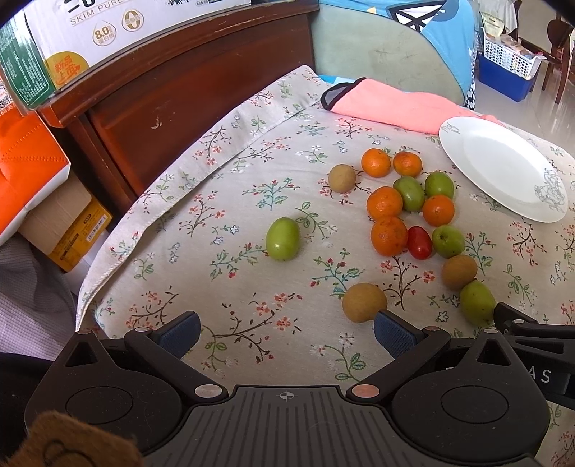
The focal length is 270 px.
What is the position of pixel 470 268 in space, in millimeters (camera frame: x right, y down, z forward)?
(138, 15, 170)

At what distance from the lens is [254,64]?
1.104ft

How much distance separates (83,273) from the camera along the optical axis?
0.359 metres

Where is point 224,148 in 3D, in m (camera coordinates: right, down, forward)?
(-0.080, -0.125, 0.311)

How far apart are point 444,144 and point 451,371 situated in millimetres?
292

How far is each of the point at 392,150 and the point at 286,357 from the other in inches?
10.18

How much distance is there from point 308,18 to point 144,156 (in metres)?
0.436

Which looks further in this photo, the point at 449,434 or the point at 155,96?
the point at 155,96

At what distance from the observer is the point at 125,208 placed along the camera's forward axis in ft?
1.104

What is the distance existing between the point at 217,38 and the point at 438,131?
1.054 feet

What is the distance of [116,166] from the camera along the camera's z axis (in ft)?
0.831

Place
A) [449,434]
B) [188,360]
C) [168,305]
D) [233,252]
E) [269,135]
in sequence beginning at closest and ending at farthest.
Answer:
1. [449,434]
2. [188,360]
3. [168,305]
4. [233,252]
5. [269,135]

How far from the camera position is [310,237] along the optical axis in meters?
0.234

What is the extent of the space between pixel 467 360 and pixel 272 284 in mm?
163

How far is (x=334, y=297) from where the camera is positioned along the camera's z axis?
0.199 metres

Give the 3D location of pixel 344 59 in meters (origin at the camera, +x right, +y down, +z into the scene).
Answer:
(0.115, -0.386, 0.439)

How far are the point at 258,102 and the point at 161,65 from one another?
0.159 m

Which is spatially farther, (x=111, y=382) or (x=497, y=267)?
(x=497, y=267)

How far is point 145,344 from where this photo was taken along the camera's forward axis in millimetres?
80

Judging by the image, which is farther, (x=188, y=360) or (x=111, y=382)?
(x=188, y=360)

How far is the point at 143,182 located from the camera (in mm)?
284

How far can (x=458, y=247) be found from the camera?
181 millimetres

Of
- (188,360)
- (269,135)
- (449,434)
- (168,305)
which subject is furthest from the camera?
(269,135)
